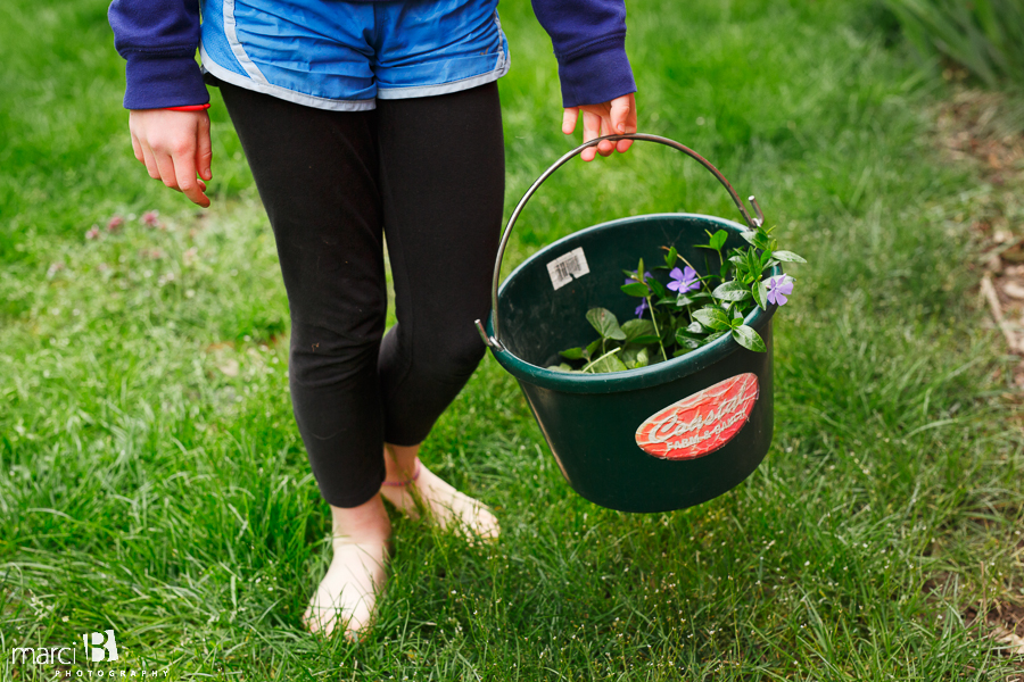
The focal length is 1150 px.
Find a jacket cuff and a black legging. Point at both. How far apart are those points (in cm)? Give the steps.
Jacket cuff: pixel (163, 81), depth ≈ 115.3 cm
Black legging: pixel (345, 267), depth ≈ 128.7 cm
Gap in the image plane ≈ 24.1 cm
Depth gap = 128.7 - 115.3 = 13.4 cm
Straight-line distance = sqrt(gap in the image plane^2 + depth gap^2) = sqrt(24.1^2 + 13.4^2) = 27.6 cm
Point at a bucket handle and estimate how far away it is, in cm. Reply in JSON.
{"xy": [559, 165], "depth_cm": 121.3}
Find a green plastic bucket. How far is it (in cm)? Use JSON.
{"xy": [634, 407], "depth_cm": 118.4}
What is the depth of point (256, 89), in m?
1.174
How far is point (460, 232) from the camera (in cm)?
129.4
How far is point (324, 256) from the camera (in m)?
1.269
